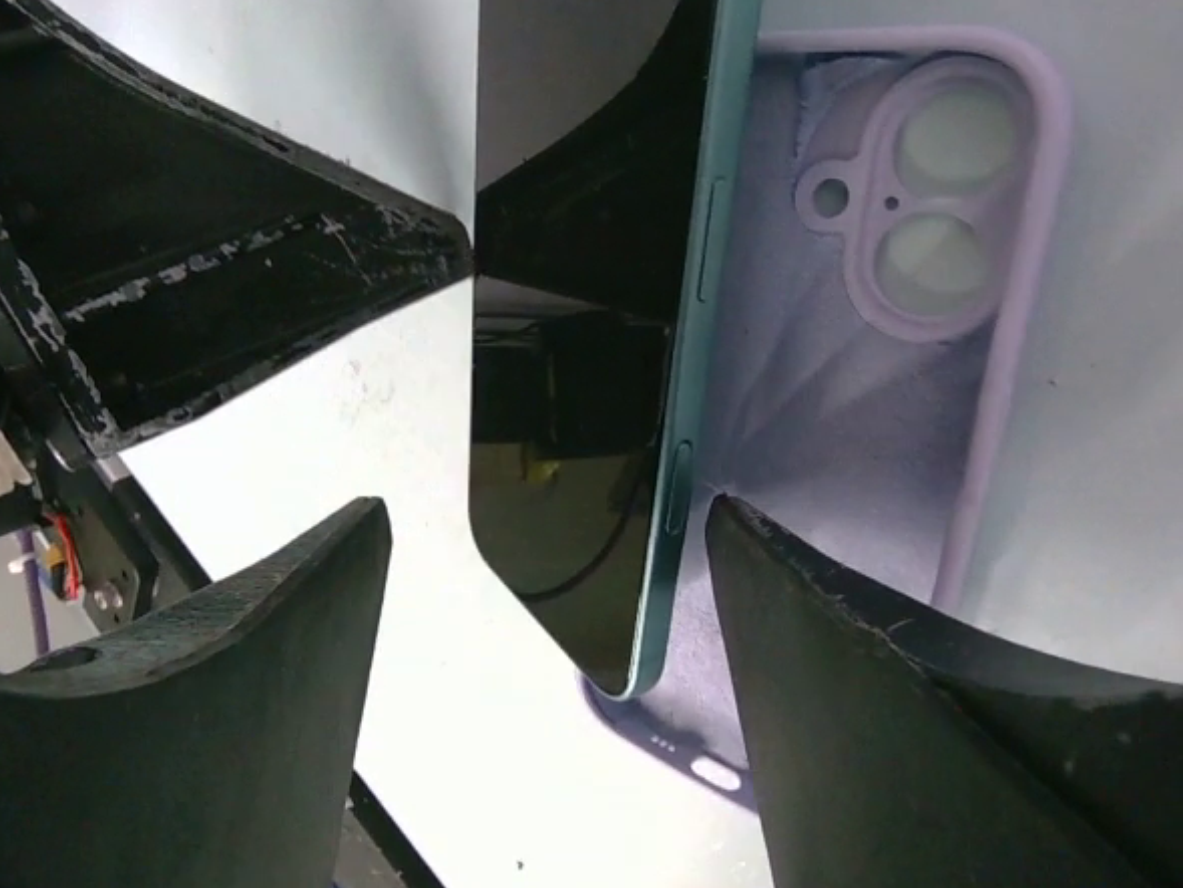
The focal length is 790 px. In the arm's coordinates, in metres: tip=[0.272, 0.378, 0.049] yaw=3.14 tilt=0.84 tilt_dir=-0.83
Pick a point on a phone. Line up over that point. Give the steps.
Phone: at (617, 39)
Spot straight below the gripper: (563, 502)
Gap right in the picture ≈ 0.011 m
Gap up in the picture ≈ 0.082 m
Picture right, in the arm's axes = (cos(yaw), sin(yaw)) = (cos(3.14), sin(3.14)) = (-1.000, 0.002)
Picture up, in the arm's axes = (-sin(yaw), cos(yaw)) = (-0.002, -1.000)
Move = gap right × picture right + gap up × picture up = 0.011 × (-1.000, 0.002) + 0.082 × (-0.002, -1.000) = (-0.011, -0.082) m
Target = tip + move = (0.272, 0.378) + (-0.011, -0.082) = (0.261, 0.296) m
Length of the move = √((-0.011)² + (-0.082)²) = 0.083 m
Lined up to begin with (within 0.02 m)? 0.083 ≥ 0.02, so no
